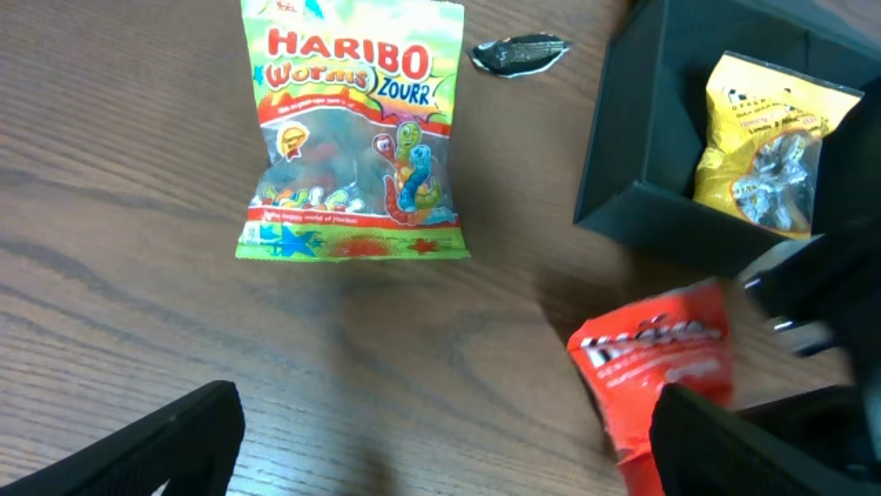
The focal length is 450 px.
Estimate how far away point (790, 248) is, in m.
0.18
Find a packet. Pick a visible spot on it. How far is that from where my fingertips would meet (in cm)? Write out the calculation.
Where the fingertips would meet: at (439, 406), depth ~ 9.5 cm
Packet: at (353, 62), depth ~ 28.5 cm
Forward = object depth - fingertip depth = 28.5 - 9.5 = 19.0 cm
Right of the fingertips ~ -5.7 cm
Down from the fingertips ~ -15.2 cm
Distance = sqrt(forward**2 + right**2 + down**2) = sqrt(19.0**2 + (-5.7)**2 + (-15.2)**2) = 25.0 cm
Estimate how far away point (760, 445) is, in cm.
6.6
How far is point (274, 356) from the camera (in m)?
0.27
